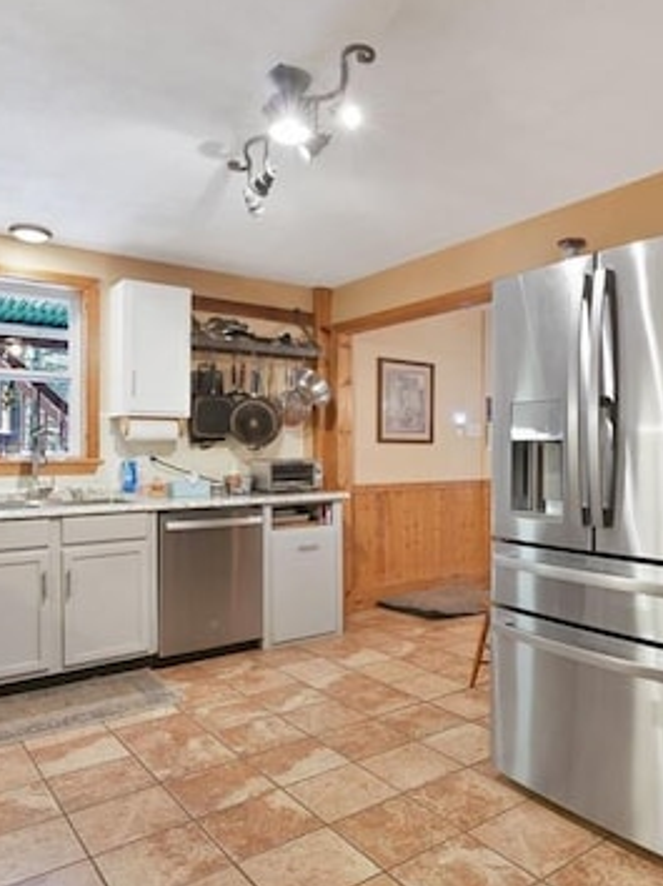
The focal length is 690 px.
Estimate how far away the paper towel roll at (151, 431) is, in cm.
416.0
